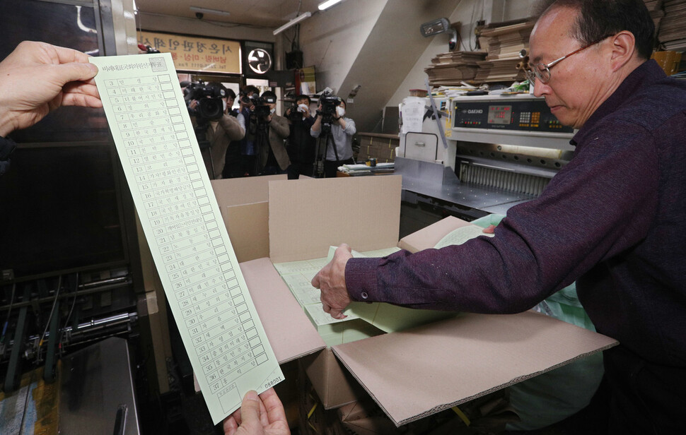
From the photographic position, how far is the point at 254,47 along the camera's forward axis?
6777 millimetres

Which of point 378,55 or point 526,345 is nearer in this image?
point 526,345

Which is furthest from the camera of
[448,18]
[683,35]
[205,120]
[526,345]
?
[448,18]

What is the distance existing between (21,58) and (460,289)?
0.87 m

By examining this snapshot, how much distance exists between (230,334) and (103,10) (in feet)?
3.66

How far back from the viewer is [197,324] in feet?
1.91

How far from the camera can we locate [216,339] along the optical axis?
0.60 metres

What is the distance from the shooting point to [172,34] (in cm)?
616

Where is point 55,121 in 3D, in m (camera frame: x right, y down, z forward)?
(-0.92, -0.31, 1.15)

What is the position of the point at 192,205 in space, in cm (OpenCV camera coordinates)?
(-26, -2, 62)

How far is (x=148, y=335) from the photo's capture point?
1392mm

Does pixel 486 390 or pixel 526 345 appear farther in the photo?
pixel 526 345

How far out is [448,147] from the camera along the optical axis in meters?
2.40

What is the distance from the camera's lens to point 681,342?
713mm

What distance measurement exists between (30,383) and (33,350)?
10 centimetres

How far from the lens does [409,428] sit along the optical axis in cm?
89

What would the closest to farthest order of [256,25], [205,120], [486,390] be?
[486,390] → [205,120] → [256,25]

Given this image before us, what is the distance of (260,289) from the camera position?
0.95 meters

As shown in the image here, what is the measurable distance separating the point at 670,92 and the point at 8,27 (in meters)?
1.63

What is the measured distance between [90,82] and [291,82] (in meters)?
6.34

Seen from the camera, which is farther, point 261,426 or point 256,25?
point 256,25

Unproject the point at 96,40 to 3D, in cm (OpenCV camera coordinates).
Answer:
(-77, -55, 112)

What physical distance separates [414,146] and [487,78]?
2.47 feet
